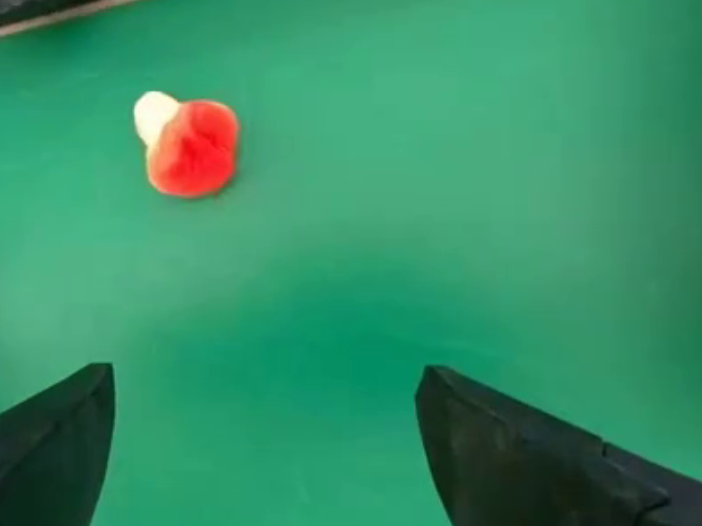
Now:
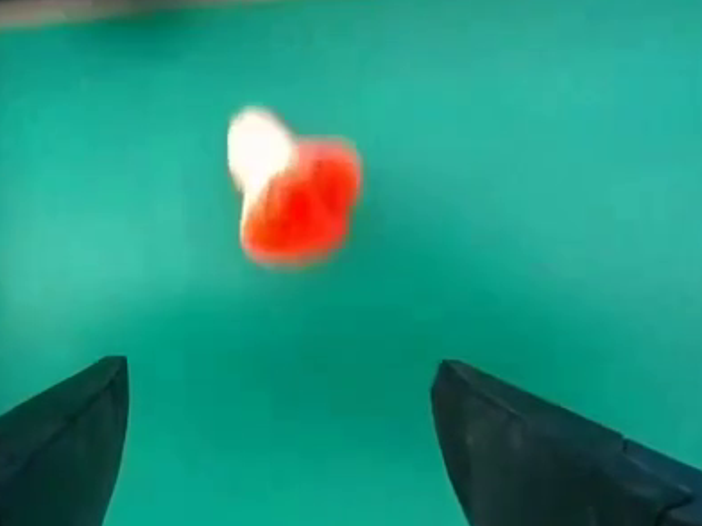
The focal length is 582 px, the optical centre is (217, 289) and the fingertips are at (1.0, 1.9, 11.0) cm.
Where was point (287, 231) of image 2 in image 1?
[184, 168]
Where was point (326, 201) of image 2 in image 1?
[210, 139]
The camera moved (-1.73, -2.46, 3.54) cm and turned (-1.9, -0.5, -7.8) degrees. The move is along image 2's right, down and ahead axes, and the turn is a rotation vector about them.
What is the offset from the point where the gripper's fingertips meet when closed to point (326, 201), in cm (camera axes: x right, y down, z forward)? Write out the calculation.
Same point in image 1: (210, 139)
Lens distortion: small
Corrected for the turn = (210, 139) rotated by (1.9, 0.5, 7.8) degrees = (237, 119)
Shift in x = 237 - 326 = -89 px
Pixels from centre = 237 - 217 = 20 px
Depth = (focal length * move right - pixels from centre * move ahead) / shift = (582 * (-1.73) - 20 * 3.54) / (-89) = (-1006.86 - 70.8) / (-89) = -1077.66 / (-89) = 12.1 cm
Right of the camera = (x - centre x) * depth / focal length = (326 - 217) * 12.1 / 582 = 2.3 cm
Down from the camera = (y - centre y) * depth / focal length = (201 - 289) * 12.1 / 582 = -1.8 cm
Offset = (right, down, depth) - fingertips = (2.3, -1.8, 12.1) - (1.0, 1.9, 11.0) = (1.3, -3.7, 1.1) cm
If I closed now, would that point be between the fingertips? no
